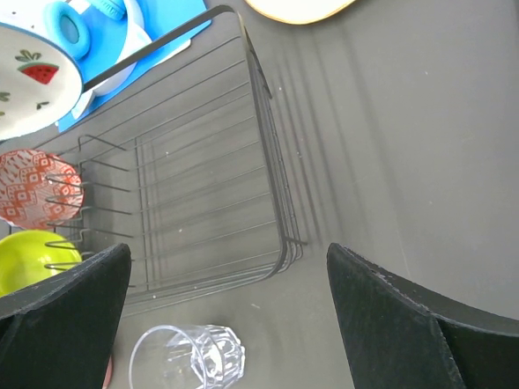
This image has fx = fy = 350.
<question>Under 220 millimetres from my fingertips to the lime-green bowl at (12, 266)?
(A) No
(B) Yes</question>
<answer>A</answer>
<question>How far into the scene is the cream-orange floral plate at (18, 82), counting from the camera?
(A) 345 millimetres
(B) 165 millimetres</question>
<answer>A</answer>
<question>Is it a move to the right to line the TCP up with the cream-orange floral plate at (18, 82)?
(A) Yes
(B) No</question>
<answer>B</answer>
